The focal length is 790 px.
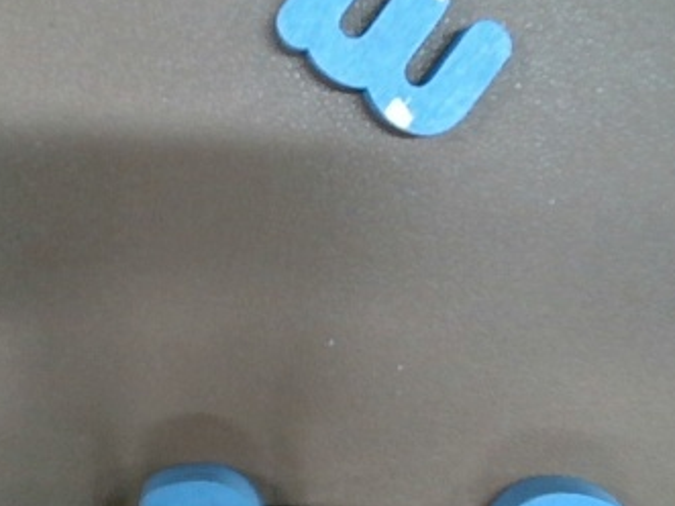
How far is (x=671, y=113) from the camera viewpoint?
15.0 cm

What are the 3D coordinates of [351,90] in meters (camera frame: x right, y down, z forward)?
(0.002, -0.029, 0.142)

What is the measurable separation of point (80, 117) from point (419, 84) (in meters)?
0.060

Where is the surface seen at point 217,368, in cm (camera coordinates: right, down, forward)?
(-2.3, 2.2, 14.7)

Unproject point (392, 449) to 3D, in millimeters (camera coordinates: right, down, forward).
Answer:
(10, 38, 153)

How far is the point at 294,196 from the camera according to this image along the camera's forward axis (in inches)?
5.69

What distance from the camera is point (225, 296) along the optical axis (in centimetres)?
14.6

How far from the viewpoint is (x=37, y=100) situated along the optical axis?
0.137m

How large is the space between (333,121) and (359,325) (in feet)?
0.125

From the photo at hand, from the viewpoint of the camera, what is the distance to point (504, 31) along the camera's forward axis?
0.454 feet

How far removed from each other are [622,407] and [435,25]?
8.1cm

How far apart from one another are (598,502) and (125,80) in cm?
11.7

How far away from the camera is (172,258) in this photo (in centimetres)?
14.3

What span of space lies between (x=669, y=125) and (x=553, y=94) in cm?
2.2

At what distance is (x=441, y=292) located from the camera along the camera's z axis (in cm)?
15.0

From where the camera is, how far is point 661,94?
0.491ft

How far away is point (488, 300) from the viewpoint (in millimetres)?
151

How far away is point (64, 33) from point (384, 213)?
0.066 m
